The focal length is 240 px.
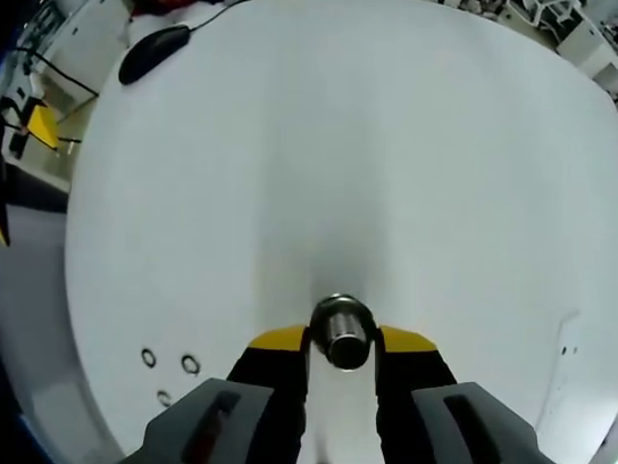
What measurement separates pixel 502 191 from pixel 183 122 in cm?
28.9

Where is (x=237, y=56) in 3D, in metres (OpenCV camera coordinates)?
(-0.077, -0.175, 0.189)

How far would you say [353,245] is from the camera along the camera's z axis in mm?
159

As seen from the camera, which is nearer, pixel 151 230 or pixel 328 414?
pixel 328 414

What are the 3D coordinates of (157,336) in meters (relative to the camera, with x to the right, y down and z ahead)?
(-0.130, 0.087, 0.161)

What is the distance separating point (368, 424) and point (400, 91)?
277mm

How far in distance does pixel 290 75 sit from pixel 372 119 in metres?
0.08

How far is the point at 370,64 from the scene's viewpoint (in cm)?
17.7

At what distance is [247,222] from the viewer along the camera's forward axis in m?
0.17

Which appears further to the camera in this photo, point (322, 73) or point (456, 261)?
point (322, 73)

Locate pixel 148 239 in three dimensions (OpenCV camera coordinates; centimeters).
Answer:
(-13.6, 0.7, 17.1)

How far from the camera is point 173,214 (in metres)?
0.17

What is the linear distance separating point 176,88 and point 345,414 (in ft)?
1.09

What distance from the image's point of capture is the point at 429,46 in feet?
0.58

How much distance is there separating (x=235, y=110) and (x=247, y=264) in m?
0.13

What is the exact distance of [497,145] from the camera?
159 mm

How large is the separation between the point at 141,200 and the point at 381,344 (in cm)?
21.2

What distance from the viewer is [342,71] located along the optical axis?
0.582 ft

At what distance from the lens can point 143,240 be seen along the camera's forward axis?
17.2cm

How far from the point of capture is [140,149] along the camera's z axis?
184mm

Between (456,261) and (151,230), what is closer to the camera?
(456,261)
